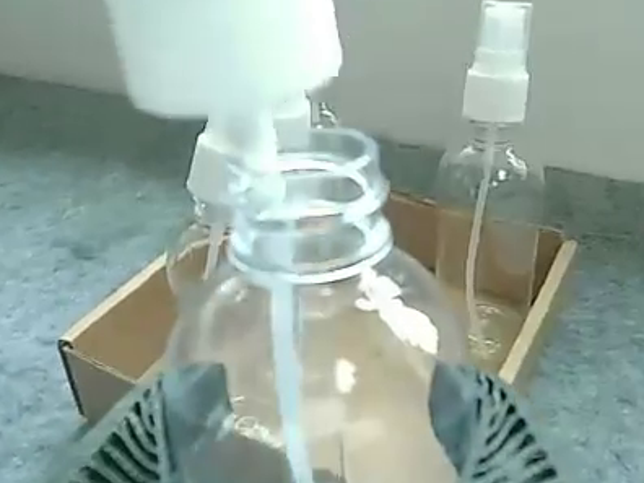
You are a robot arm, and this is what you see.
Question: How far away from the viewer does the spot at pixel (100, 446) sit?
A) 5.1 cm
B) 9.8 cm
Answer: B

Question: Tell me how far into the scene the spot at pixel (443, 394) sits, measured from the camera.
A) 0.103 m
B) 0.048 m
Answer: A

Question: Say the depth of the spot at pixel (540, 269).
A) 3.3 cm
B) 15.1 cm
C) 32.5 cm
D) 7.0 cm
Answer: C

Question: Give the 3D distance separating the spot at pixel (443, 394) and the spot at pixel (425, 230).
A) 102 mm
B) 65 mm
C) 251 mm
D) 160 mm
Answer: C

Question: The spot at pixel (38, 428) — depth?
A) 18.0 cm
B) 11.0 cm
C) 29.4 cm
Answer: C

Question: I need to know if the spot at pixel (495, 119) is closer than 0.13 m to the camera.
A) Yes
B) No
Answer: B

